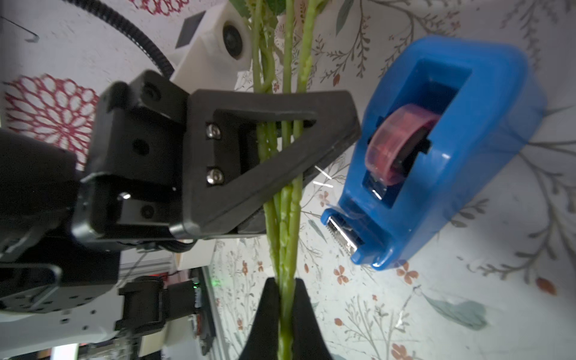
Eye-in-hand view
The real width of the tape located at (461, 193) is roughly 2.8 inches.
